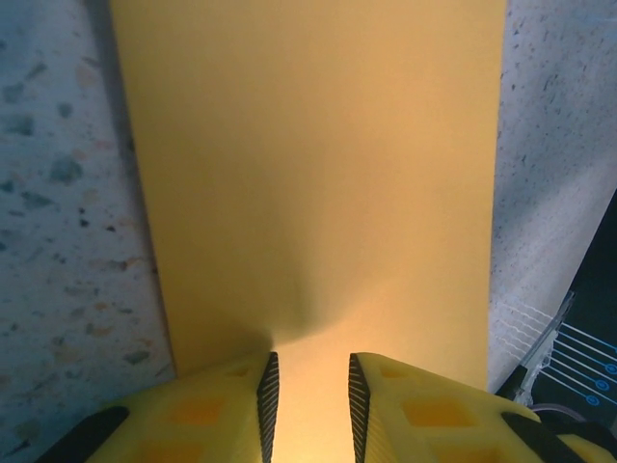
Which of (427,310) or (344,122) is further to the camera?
(427,310)

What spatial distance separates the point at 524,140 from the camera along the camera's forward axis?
16.1cm

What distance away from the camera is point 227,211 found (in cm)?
6.7

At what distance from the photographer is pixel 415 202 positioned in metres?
0.110

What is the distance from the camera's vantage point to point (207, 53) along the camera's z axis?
2.12 inches

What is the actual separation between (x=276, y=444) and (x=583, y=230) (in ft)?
1.410

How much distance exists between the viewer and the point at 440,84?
0.320ft

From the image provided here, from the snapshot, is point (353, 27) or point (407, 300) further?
point (407, 300)

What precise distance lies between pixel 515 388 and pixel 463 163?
446 mm

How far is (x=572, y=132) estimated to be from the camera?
0.688 feet

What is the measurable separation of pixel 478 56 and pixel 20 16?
0.107 meters

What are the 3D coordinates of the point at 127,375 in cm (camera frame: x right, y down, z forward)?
(-3.2, 2.6, 6.6)

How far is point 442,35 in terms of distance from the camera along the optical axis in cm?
9.1

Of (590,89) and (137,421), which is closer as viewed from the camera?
(137,421)

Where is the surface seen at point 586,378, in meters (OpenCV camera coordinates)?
(0.457, 0.243, 0.611)

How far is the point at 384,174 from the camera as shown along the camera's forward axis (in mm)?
95

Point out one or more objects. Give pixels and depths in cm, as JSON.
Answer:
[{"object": "paper", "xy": [308, 174], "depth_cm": 7.7}]
